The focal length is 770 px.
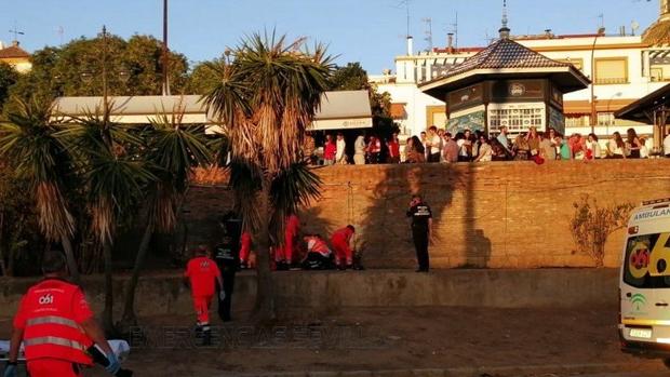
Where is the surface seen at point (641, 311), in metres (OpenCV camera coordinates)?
(4.10, 1.65, 10.37)

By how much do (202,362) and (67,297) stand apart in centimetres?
617

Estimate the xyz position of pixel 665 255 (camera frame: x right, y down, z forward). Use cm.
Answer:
(430, 87, 1009)

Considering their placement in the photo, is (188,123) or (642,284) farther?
(188,123)

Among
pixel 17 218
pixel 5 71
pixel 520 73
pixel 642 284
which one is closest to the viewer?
pixel 642 284

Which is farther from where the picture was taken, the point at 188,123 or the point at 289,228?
the point at 289,228

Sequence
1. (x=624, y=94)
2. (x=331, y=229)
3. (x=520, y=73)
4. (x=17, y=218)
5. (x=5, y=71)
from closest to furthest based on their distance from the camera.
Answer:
(x=17, y=218) → (x=331, y=229) → (x=520, y=73) → (x=5, y=71) → (x=624, y=94)

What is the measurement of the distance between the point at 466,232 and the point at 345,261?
3.35 meters

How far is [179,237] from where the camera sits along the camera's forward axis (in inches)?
744

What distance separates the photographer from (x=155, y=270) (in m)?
18.1

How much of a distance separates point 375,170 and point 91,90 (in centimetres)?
2429

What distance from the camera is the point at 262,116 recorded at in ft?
43.4

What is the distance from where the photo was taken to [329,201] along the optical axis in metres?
19.5

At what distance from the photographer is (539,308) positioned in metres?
16.3

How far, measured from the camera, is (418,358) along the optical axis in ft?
40.1

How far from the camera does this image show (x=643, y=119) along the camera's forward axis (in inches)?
1222

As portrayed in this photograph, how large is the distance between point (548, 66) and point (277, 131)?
1337 centimetres

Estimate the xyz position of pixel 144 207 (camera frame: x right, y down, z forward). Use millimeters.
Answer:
(-3236, 330, 13148)

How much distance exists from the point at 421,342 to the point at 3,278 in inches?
344

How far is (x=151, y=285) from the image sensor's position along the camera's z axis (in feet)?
51.6

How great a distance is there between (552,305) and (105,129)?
979cm

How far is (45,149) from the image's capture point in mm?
12188

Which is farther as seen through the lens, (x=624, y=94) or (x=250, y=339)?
(x=624, y=94)
